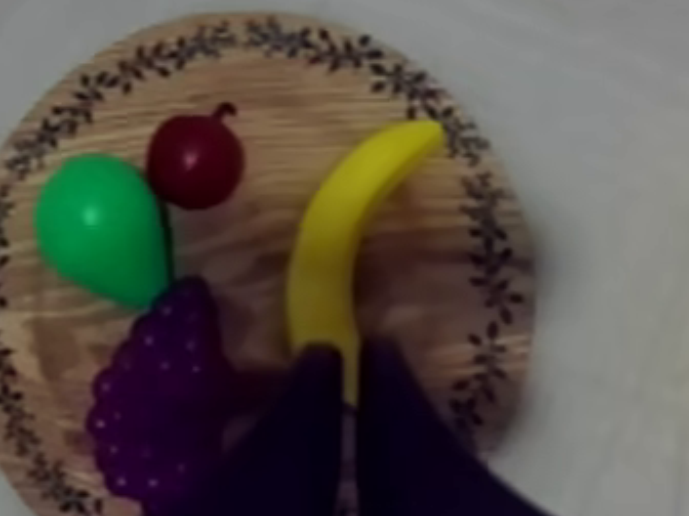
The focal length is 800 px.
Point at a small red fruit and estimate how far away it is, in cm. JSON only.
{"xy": [195, 158], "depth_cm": 36.8}
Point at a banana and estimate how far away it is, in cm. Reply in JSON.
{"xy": [388, 156], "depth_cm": 37.3}
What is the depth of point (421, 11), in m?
0.43
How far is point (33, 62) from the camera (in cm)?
42.5
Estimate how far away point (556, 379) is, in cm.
38.6
